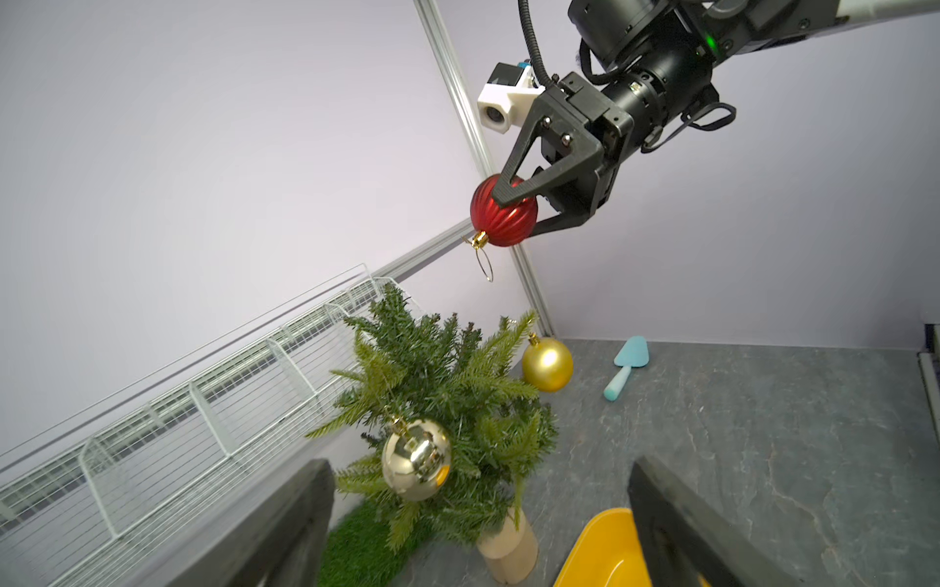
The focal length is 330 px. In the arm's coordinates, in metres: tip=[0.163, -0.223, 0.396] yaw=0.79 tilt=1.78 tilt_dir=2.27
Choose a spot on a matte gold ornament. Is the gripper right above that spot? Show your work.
Matte gold ornament: at (546, 357)
Going straight down, the gripper lands: below the picture
Error right in the picture ≈ 0.039 m
Error up in the picture ≈ 0.249 m
Picture right, in the arm's axes = (cos(yaw), sin(yaw)) = (cos(0.79), sin(0.79)) = (0.704, 0.710)
Picture up, in the arm's axes = (-sin(yaw), cos(yaw)) = (-0.710, 0.704)
Move = error right × picture right + error up × picture up = 0.039 × (0.704, 0.710) + 0.249 × (-0.710, 0.704) = (-0.149, 0.203) m
Goal = tip + move = (0.163, -0.223) + (-0.149, 0.203) = (0.014, -0.020) m
Length of the move = √((-0.149)² + 0.203²) = 0.252 m
Lined up (within 0.02 m)? 0.252 ≥ 0.02, so no
